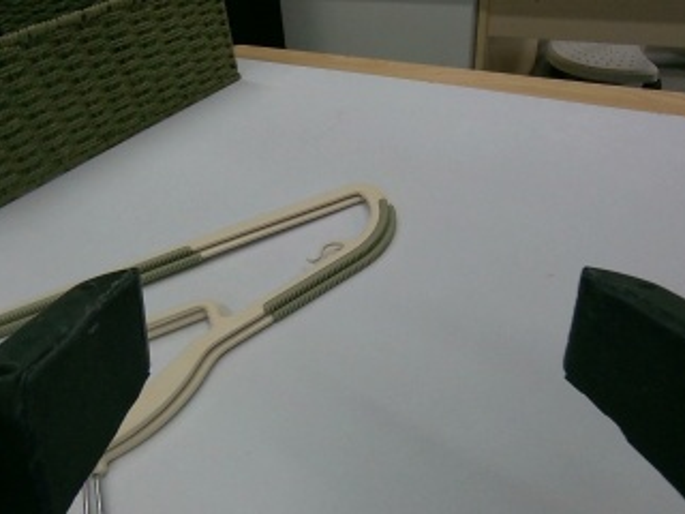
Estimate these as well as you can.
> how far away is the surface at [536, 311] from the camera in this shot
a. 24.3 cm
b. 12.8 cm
a.
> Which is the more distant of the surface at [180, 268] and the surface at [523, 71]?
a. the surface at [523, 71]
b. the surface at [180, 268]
a.
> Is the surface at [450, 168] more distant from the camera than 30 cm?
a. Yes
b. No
a.
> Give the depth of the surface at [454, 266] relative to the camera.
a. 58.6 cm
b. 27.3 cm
b.
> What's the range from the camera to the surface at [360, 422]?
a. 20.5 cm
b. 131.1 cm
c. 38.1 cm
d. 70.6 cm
a.
